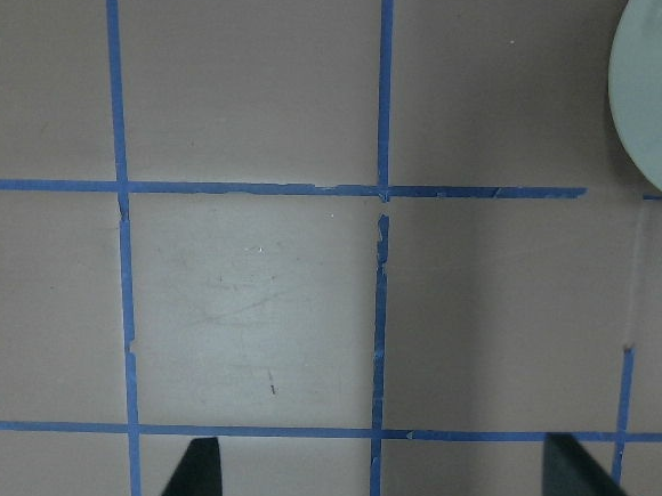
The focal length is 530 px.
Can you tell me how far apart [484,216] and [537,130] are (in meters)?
0.087

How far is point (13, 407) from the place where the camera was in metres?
0.520

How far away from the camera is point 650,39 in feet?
1.310

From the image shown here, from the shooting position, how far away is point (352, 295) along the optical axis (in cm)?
49.6

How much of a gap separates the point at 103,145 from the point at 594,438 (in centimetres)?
54.2

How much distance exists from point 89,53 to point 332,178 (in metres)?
0.239

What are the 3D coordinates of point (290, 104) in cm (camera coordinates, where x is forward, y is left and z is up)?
(47.2, 3.6, 12.7)

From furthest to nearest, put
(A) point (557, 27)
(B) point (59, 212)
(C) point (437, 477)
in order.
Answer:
1. (C) point (437, 477)
2. (B) point (59, 212)
3. (A) point (557, 27)

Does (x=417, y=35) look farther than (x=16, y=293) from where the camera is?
No

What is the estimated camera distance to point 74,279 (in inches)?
19.67

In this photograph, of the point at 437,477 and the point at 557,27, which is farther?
the point at 437,477

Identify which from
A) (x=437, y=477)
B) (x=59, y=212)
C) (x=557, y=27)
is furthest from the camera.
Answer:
(x=437, y=477)

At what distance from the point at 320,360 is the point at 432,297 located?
12.3 centimetres

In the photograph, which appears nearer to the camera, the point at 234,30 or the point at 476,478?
the point at 234,30

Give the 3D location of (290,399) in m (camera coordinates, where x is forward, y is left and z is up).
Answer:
(0.512, 0.039, -0.148)

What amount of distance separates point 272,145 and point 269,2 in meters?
0.120

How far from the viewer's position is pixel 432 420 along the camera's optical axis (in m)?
0.513

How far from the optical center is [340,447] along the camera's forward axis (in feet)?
1.702

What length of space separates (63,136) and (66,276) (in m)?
0.129

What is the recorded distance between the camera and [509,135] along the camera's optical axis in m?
0.472

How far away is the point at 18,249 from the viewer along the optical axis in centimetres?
49.6

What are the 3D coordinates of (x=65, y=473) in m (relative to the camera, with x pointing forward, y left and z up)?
(0.530, 0.267, -0.228)

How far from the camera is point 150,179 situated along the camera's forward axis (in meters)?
0.484
